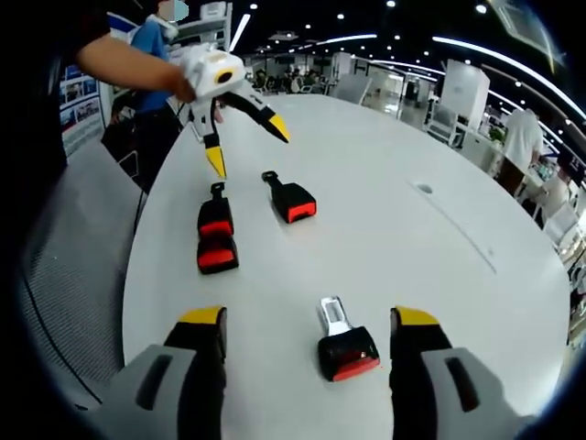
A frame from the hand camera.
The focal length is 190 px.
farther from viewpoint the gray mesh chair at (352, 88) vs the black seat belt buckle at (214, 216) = gray mesh chair
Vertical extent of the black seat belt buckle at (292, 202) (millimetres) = 31
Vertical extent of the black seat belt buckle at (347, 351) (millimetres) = 28
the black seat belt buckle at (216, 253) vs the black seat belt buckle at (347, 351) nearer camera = black seat belt buckle at (347, 351)
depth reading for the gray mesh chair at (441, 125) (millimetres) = 1993
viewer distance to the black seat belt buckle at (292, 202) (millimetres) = 272
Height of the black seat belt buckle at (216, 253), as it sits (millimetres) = 30
